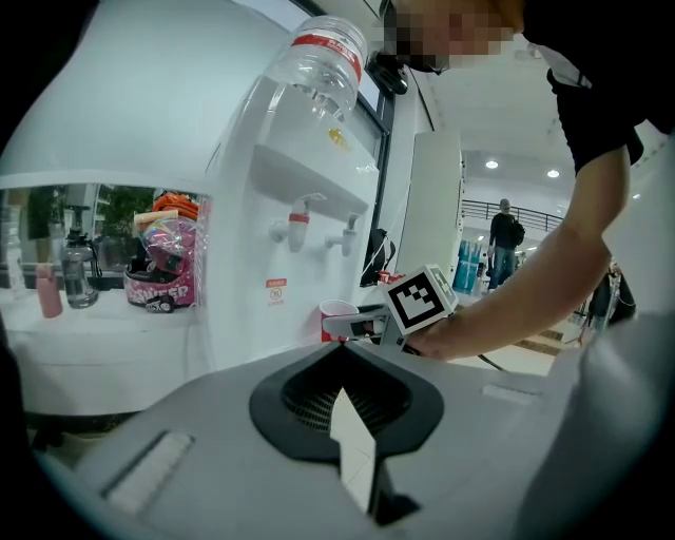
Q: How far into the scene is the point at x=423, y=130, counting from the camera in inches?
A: 52.1 inches
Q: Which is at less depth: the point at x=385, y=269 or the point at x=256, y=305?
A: the point at x=256, y=305
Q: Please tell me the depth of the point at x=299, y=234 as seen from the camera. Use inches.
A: 7.2 inches
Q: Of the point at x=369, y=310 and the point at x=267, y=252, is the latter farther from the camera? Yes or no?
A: no
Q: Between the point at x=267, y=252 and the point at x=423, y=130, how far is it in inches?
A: 85.0 inches
